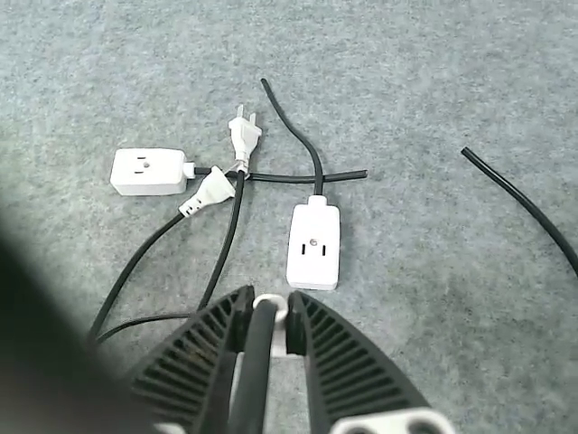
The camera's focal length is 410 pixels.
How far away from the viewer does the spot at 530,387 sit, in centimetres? 21 centimetres
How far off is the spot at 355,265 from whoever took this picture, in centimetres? 25 centimetres
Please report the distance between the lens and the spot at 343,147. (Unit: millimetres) 290 millimetres
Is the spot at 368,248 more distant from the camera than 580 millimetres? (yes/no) no
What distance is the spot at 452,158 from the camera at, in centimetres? 27 centimetres
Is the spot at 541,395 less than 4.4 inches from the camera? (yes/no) no
